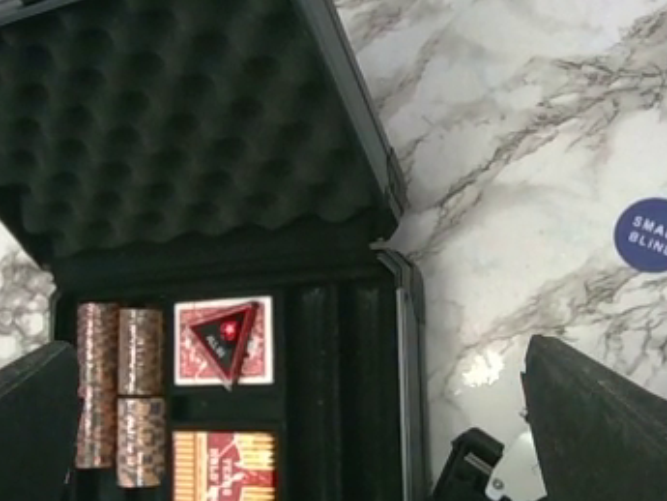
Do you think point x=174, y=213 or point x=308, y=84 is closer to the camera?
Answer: Point x=308, y=84
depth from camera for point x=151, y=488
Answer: 60.6 centimeters
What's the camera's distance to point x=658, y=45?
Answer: 49.7 centimeters
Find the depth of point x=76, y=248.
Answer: 61.8 centimeters
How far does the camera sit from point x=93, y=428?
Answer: 60.8 centimeters
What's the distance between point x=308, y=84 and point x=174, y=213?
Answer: 17.0 centimeters
